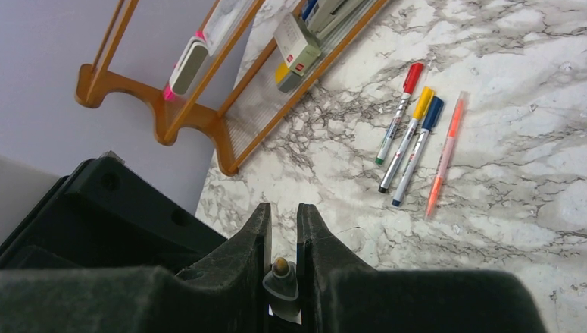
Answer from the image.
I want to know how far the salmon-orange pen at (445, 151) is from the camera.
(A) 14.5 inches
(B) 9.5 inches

A

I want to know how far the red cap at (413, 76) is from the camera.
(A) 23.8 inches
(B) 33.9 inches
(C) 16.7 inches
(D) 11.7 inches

C

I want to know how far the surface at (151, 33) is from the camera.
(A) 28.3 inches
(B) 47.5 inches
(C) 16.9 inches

A

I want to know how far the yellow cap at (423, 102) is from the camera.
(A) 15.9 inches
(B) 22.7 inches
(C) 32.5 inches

A

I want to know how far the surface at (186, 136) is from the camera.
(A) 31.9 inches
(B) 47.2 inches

A

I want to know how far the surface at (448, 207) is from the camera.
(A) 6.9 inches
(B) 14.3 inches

B

